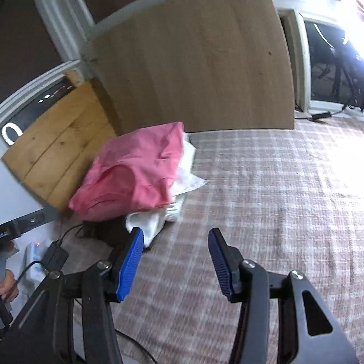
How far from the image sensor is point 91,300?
46mm

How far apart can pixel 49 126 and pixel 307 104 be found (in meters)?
0.790

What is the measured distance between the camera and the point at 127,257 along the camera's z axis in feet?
0.262

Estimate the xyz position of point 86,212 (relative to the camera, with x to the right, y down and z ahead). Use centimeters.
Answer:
(-20.1, 6.3, 31.8)

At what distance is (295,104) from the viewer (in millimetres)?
412

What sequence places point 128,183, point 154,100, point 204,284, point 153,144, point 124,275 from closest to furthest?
point 124,275 < point 204,284 < point 128,183 < point 153,144 < point 154,100

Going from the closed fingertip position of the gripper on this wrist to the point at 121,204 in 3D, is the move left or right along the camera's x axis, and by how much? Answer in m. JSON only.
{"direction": "left", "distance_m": 0.098}

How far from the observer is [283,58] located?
0.275m

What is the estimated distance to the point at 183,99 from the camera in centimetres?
42.4

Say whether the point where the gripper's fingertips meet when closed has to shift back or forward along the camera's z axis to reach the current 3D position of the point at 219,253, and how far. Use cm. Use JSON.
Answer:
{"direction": "back", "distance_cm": 4.1}

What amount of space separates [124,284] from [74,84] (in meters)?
0.632

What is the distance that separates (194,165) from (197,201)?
0.103m

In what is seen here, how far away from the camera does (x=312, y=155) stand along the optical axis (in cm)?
29.9

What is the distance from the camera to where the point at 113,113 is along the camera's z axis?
511 millimetres

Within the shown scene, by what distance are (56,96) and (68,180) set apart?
0.965ft

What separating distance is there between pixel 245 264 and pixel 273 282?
0.017 m

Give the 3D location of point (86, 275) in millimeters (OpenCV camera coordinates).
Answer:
(-42, 42, 60)

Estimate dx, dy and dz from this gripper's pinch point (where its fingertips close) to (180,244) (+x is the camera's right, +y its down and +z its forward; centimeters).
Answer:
(0.2, 6.1, 14.1)

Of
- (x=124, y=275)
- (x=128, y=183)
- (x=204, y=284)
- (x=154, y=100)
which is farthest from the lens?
(x=154, y=100)

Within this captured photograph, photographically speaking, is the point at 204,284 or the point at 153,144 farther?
the point at 153,144

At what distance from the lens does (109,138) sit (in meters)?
0.549

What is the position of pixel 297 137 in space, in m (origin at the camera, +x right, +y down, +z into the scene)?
(0.291, -0.115, 0.350)

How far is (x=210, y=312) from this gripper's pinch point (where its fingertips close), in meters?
0.150

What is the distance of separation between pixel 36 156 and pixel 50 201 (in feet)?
0.438

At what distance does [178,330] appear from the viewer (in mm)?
172

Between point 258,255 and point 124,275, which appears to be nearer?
point 124,275

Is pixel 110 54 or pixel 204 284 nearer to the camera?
pixel 204 284
